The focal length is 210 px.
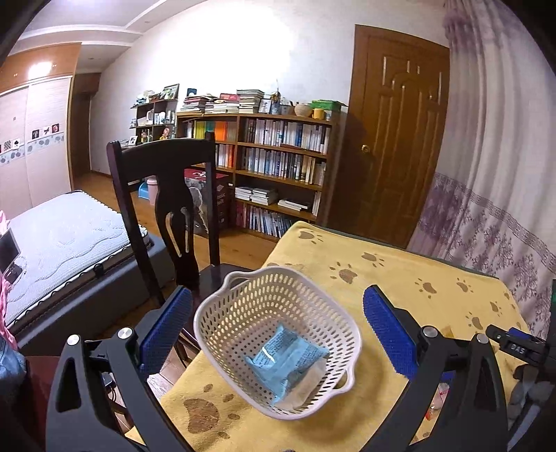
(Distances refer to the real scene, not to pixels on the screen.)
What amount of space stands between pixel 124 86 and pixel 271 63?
2.939 m

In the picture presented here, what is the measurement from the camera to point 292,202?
1.892 metres

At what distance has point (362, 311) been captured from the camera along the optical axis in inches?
13.18

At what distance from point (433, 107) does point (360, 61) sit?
27.72 inches

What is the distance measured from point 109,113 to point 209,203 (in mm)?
4272

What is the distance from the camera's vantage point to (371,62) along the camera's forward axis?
1.221 meters

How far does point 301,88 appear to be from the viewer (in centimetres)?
155.8

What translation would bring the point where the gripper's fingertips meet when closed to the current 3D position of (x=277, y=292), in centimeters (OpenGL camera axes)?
(0.2, -5.6, -16.3)

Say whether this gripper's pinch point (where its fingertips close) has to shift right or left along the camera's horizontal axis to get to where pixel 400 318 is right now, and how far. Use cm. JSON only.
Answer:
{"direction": "right", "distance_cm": 5.4}

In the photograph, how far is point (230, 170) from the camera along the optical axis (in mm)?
1874

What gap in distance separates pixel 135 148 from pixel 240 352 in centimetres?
53.7

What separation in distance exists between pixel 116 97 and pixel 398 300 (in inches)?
185.17

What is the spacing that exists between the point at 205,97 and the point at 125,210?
174.4cm

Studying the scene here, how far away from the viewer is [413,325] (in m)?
0.069

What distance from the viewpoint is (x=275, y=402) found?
0.549 feet

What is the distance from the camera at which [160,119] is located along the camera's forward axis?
83.60 inches

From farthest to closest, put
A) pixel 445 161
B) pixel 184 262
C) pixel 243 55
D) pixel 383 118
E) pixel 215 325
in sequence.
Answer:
pixel 243 55
pixel 383 118
pixel 445 161
pixel 184 262
pixel 215 325

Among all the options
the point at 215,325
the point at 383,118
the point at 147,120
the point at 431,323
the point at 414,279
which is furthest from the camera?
the point at 147,120

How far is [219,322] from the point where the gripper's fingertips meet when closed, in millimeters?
149

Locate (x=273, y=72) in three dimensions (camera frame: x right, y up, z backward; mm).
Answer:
(-24, 1415, -1584)

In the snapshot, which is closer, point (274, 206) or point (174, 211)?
point (174, 211)

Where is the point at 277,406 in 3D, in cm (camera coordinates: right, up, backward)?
(0.2, -18.1, -16.1)

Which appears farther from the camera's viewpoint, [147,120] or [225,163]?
[147,120]

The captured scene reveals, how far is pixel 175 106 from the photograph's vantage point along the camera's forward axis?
2146 mm

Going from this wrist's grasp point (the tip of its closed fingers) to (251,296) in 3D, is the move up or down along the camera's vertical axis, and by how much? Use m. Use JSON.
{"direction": "down", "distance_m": 0.056}

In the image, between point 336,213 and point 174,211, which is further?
point 336,213

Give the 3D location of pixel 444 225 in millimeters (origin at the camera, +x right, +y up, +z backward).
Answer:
(1159, 17, -1133)
